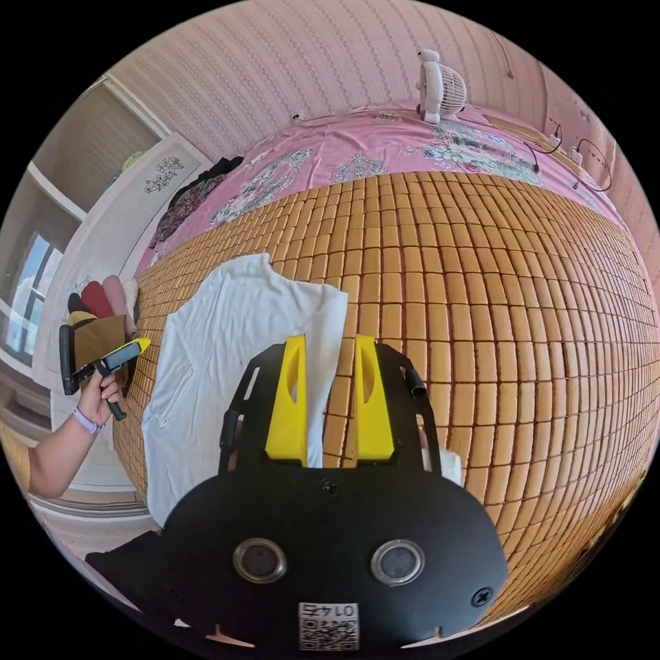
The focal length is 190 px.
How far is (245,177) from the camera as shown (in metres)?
0.543

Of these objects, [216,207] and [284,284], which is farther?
[216,207]

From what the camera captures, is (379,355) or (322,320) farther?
(322,320)

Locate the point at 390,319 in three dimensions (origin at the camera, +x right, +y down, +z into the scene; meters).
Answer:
(0.061, -0.017, 0.189)

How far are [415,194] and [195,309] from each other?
438 millimetres

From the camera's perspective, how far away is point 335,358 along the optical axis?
188 mm

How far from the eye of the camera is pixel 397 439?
0.198 ft

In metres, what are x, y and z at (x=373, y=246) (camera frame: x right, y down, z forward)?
(0.055, -0.112, 0.224)

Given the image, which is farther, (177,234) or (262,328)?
(177,234)

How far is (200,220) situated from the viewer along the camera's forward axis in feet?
1.743

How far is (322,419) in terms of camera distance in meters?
0.180

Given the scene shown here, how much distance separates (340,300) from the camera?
0.206 metres

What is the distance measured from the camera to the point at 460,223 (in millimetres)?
194

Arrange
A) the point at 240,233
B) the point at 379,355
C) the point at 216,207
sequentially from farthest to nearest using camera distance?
1. the point at 216,207
2. the point at 240,233
3. the point at 379,355

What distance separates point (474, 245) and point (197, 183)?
45.43 inches

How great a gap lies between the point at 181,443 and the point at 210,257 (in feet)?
1.287

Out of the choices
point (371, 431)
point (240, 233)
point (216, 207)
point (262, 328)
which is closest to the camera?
point (371, 431)

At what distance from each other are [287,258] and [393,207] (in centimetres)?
17.5

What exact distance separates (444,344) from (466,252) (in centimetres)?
11.9

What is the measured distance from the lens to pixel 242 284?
0.287m

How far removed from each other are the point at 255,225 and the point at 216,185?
0.690m

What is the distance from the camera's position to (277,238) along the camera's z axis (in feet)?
0.969

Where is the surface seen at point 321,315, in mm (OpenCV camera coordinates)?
(-10, -22, 209)
